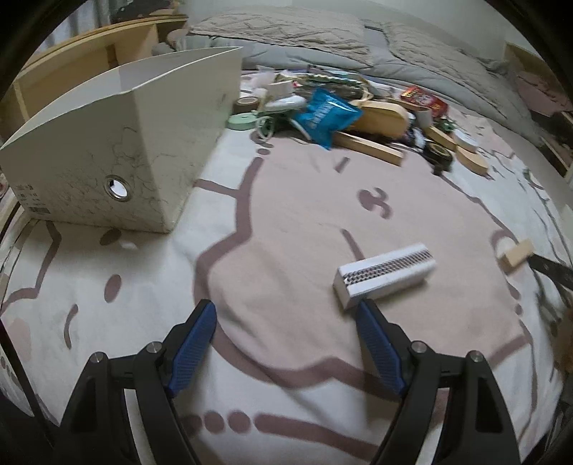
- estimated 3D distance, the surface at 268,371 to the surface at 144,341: 7.4 centimetres.
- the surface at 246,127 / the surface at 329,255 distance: 22.0 centimetres.
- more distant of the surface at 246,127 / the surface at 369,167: The surface at 246,127.
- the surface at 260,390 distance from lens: 9.2 centimetres.
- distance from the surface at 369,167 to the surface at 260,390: 21.4 centimetres.
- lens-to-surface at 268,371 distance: 9.9 centimetres.
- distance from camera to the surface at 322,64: 56.0 centimetres.
